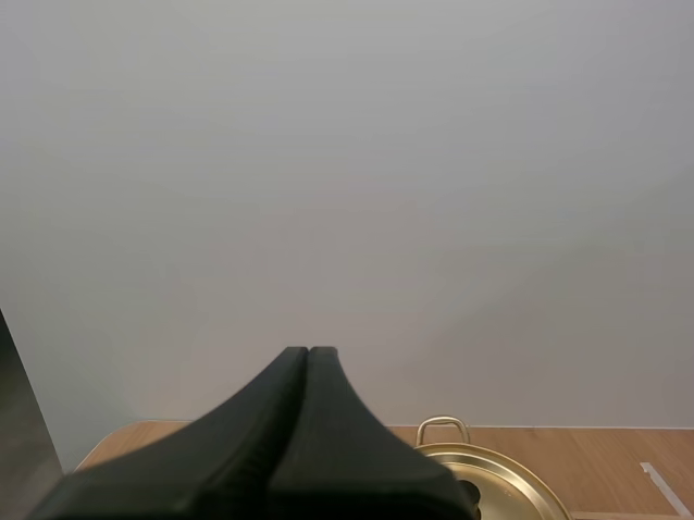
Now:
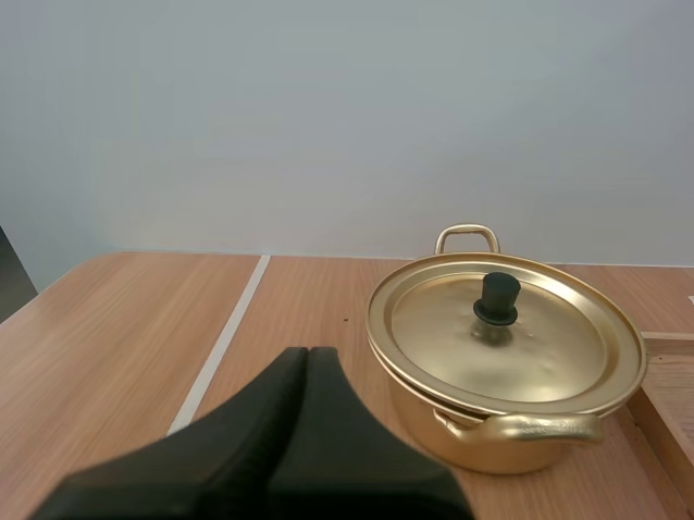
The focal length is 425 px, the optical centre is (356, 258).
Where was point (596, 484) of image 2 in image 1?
out of view
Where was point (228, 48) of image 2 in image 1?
[247, 275]
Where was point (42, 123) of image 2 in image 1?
[92, 328]
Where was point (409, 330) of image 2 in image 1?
out of view
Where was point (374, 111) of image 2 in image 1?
[363, 316]
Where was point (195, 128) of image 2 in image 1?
[217, 331]
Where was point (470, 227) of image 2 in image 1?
[444, 419]
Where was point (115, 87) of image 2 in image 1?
[155, 302]
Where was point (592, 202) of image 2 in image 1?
[547, 378]
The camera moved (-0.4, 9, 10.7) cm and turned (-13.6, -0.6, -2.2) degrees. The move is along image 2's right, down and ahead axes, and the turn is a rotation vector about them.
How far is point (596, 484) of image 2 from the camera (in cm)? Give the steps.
In image 1: out of view, so can't triangulate
Depth by eye ≈ 25.2 cm
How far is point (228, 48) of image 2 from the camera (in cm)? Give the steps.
In image 1: (247, 275)
Lens distortion: small
Without the rotation = (247, 275) rotated by (13.6, 0.6, 2.2) degrees = (251, 169)
Shift in y = 169 − 48 = 121 px
Pixels from centre = 169 − 258 = -89 px
Depth = (focal length × move down − pixels from centre × move ahead) ÷ shift = (425 × 9 − (-89) × 10.7) ÷ 121 = (3825 − (-952.3)) ÷ 121 = 4777.3 ÷ 121 = 39.5 cm
